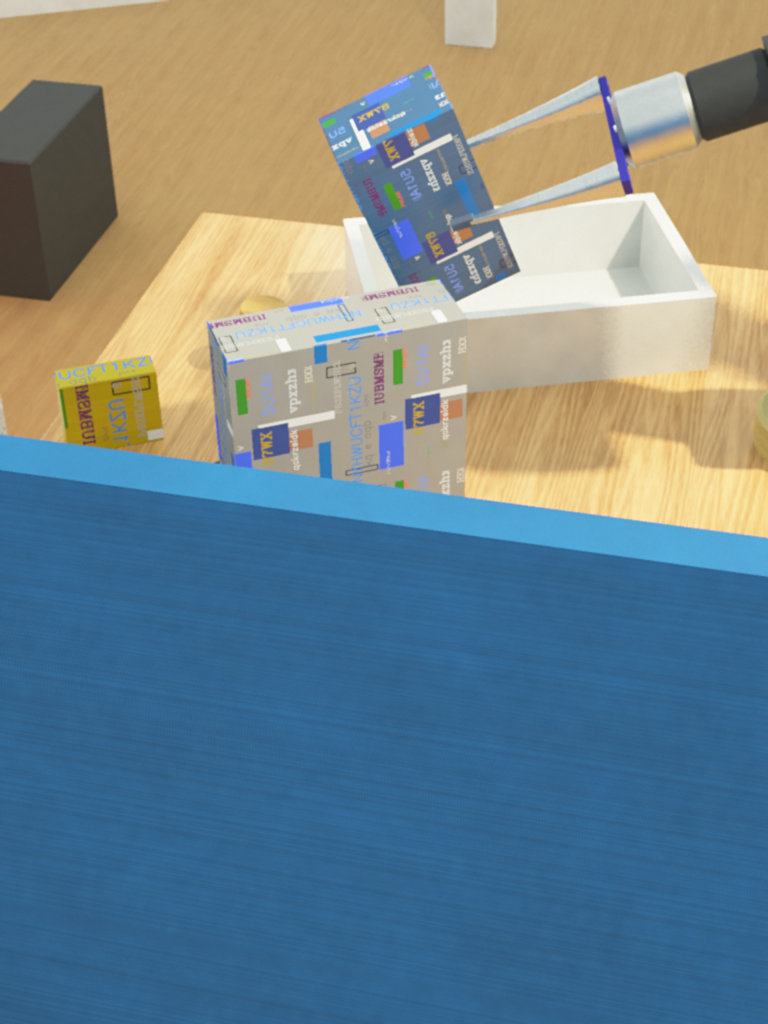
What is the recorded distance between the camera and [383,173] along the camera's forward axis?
47.41 inches

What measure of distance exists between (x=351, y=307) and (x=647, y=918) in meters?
0.65

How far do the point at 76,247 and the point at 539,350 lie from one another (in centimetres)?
202.4

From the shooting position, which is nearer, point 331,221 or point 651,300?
point 651,300

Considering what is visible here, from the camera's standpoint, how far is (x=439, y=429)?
124.0 centimetres

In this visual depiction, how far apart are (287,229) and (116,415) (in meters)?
0.41

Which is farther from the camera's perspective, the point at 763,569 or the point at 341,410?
the point at 341,410

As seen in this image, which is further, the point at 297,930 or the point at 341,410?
the point at 341,410

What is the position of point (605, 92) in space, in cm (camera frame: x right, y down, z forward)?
(16.2, -30.6, 125.2)

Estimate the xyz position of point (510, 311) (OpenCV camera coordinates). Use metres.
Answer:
(0.109, -0.172, 1.472)

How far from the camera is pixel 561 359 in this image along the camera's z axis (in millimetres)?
1502

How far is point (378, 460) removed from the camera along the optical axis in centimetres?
123.9

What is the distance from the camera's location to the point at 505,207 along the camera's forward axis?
3.995 feet

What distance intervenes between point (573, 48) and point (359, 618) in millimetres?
3836

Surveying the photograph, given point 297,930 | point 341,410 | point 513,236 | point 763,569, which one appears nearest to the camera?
point 763,569

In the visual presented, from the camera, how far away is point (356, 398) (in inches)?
47.28

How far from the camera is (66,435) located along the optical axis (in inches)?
56.14

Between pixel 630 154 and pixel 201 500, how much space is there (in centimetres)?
72.3

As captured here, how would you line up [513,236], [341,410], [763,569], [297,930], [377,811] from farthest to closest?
[513,236] → [341,410] → [297,930] → [377,811] → [763,569]

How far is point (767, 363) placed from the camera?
5.049 feet

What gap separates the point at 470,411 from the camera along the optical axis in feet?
4.87

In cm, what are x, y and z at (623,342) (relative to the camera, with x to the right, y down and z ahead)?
(21.0, -14.8, 150.1)

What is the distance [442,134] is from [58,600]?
66.7 centimetres
